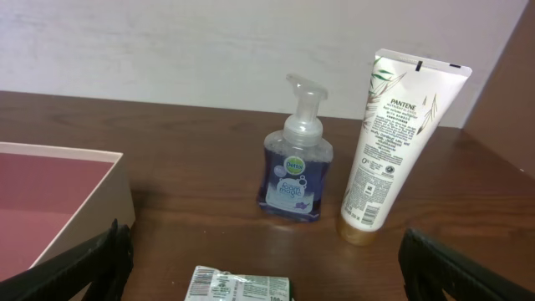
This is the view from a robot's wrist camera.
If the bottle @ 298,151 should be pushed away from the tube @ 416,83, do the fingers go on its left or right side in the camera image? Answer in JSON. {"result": "right"}
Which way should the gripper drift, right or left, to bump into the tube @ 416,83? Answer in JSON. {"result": "right"}
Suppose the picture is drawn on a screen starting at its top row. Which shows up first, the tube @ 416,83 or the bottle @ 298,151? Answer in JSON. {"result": "the tube"}
